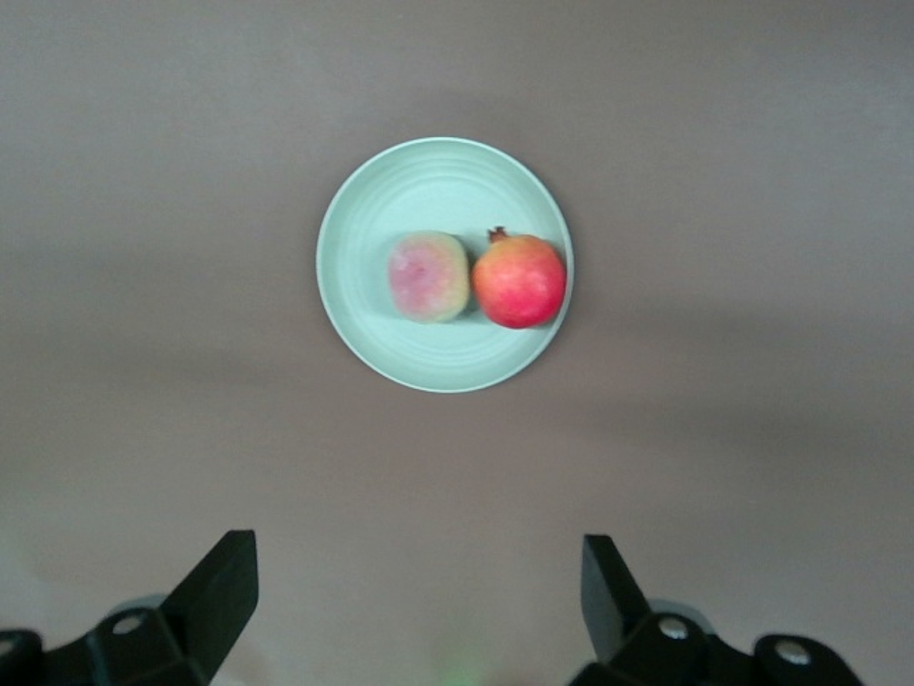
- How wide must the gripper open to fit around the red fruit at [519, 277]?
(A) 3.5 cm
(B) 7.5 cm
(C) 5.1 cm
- (B)
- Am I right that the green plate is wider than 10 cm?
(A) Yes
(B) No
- (A)
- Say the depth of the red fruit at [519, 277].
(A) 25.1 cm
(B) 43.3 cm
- (B)
